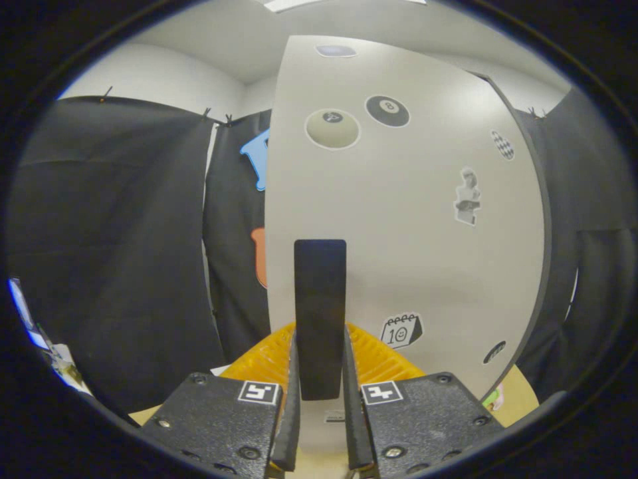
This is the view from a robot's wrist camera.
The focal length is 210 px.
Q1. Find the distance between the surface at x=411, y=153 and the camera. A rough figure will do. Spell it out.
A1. sixteen centimetres

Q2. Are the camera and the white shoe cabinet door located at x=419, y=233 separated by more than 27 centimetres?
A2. no

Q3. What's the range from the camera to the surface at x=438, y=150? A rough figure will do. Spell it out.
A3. sixteen centimetres

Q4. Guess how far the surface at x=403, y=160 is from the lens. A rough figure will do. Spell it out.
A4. sixteen centimetres

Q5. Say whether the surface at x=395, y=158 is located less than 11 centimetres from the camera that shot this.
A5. no

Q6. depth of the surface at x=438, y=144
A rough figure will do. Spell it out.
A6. sixteen centimetres

